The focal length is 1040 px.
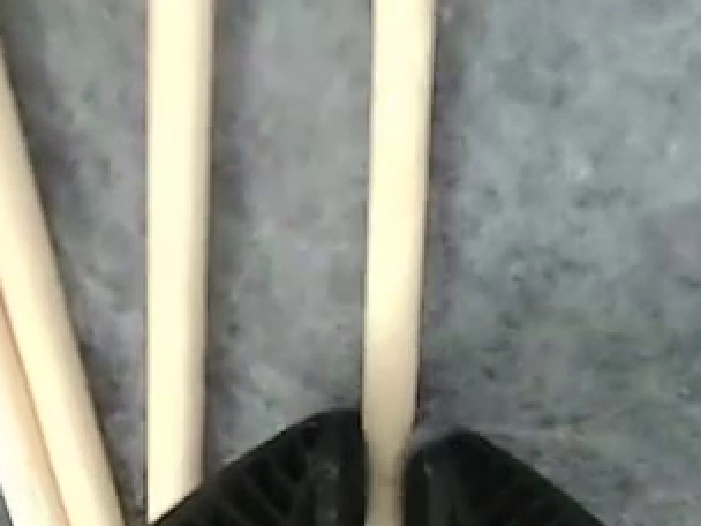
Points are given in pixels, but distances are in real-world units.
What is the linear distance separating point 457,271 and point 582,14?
0.110ft

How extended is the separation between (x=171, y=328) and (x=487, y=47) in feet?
0.162

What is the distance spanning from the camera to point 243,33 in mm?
117

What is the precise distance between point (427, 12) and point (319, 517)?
0.056 m

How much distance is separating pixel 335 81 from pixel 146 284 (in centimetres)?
3.3

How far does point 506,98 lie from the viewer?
0.119 meters

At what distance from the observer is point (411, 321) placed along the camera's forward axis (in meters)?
0.126

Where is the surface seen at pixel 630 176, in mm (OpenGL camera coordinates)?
(33, 10, -121)

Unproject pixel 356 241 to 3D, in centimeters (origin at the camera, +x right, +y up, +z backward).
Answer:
(0.1, 0.3, -12.5)

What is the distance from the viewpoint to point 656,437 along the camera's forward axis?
13.3cm

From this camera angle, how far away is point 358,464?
125mm

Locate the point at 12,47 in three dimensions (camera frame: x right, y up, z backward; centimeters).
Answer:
(-3.6, 2.3, -11.8)

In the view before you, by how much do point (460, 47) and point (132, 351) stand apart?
5.3 centimetres

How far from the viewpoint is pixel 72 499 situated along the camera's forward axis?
0.424 ft

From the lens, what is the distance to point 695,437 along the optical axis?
133 millimetres

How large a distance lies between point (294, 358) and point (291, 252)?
0.046ft

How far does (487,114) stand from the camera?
4.71 inches

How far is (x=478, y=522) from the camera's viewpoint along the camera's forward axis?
0.109 metres
